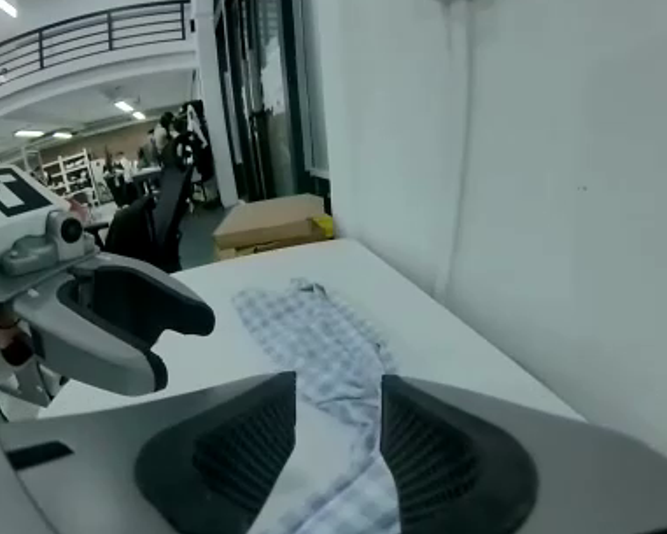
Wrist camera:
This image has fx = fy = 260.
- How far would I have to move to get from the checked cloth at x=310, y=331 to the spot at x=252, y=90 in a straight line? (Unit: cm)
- A straight line from the checked cloth at x=310, y=331 to the spot at x=252, y=90 would be 223.1 cm long.
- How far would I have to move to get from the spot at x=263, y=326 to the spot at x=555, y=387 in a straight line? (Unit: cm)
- A straight line from the spot at x=263, y=326 to the spot at x=555, y=387 would be 43.0 cm long.
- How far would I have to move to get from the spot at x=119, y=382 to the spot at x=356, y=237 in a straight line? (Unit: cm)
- A straight line from the spot at x=119, y=382 to the spot at x=356, y=237 would be 58.9 cm long.
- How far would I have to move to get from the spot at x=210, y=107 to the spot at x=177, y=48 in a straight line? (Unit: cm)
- A straight line from the spot at x=210, y=107 to the spot at x=177, y=48 would be 131.2 cm long.
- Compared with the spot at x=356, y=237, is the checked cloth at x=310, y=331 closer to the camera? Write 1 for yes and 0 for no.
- 1
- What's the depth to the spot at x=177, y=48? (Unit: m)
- Looking through the camera, the spot at x=177, y=48 is about 2.918 m away.
